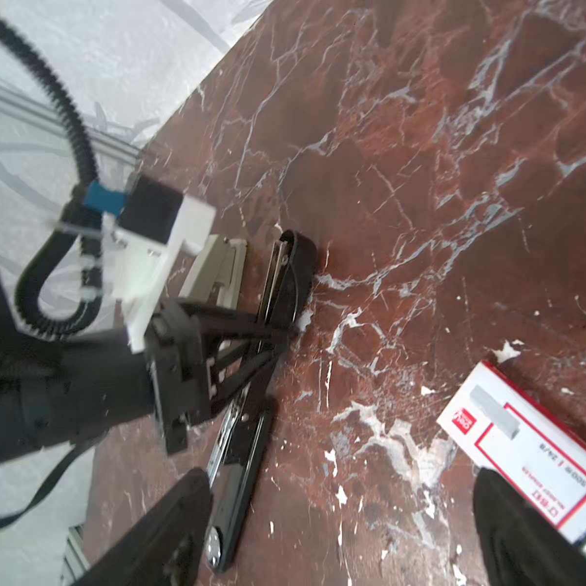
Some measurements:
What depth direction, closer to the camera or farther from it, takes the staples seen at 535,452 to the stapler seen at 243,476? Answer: farther
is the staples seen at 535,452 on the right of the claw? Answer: Yes.
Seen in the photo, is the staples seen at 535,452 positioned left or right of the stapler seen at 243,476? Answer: right
